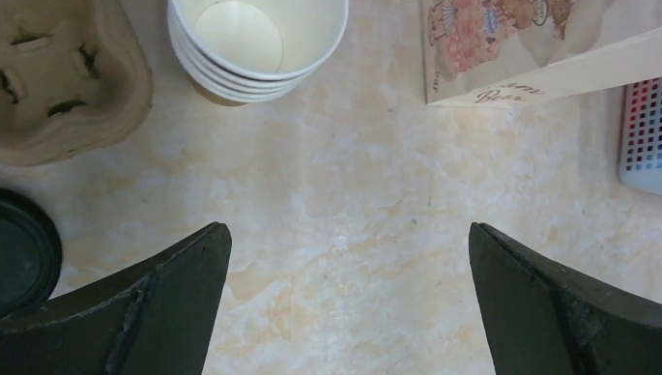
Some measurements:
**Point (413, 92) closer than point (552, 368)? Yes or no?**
No.

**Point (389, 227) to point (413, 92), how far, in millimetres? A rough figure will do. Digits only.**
133

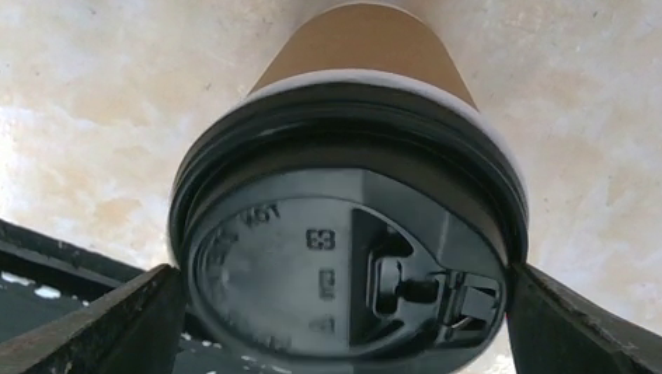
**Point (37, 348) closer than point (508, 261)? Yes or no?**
Yes.

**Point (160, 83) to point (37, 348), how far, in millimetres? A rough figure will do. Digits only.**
161

